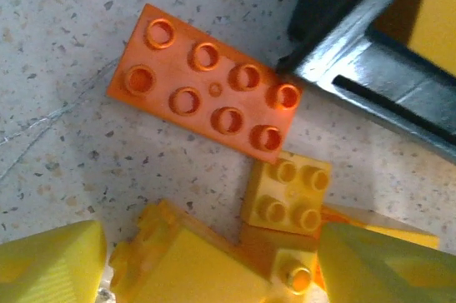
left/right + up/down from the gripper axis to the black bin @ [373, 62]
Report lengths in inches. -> 2.0 inches right / 1.7 inches up
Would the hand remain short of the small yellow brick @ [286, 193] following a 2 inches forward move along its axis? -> no
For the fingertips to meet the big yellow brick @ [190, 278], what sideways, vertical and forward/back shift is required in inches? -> 0.2 inches left / 0.5 inches down / 0.2 inches back
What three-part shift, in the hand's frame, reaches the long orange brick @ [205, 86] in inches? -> 0.1 inches left / 1.3 inches up / 1.3 inches forward
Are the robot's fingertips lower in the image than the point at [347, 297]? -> no
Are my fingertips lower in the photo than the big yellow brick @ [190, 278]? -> no
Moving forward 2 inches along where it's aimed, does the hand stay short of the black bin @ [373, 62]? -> no
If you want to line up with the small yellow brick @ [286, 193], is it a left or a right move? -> right
